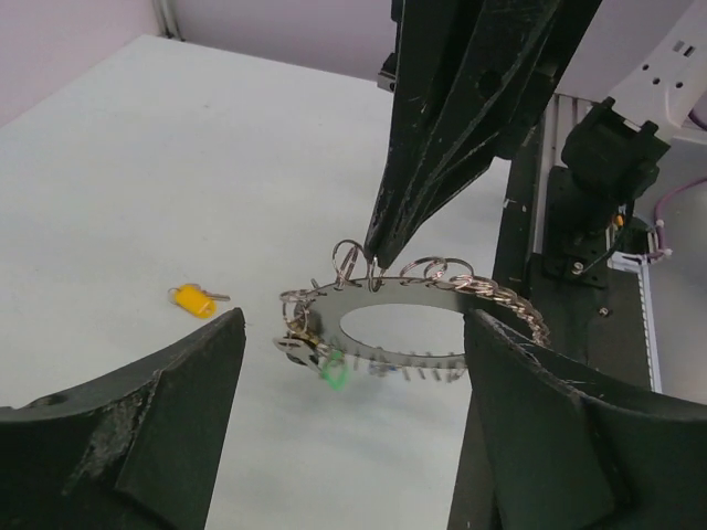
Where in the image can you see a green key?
[334, 374]

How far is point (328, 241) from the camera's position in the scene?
0.501m

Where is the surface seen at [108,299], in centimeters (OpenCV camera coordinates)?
(-25.4, 3.2, 43.7)

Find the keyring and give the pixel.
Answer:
[486, 294]

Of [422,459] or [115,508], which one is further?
[422,459]

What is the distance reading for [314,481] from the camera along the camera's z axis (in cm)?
33.7

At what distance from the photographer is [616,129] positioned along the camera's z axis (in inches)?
16.32

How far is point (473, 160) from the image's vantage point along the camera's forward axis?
200mm

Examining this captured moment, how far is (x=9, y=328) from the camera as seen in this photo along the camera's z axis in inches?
16.16

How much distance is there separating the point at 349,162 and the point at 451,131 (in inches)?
17.56

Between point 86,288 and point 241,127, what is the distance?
31.8 centimetres

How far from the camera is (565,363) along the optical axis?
97 millimetres

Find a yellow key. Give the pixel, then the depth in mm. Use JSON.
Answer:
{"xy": [193, 300], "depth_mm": 431}

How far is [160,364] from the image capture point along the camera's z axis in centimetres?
9.5

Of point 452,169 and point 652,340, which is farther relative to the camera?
point 652,340

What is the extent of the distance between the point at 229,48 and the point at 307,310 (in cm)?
79.8

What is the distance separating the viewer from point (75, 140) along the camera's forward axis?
0.601 metres

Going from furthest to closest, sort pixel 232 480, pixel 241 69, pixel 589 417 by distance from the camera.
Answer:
1. pixel 241 69
2. pixel 232 480
3. pixel 589 417

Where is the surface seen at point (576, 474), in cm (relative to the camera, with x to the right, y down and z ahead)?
(3.8, 3.5, 7.4)

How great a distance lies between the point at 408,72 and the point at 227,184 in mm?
440
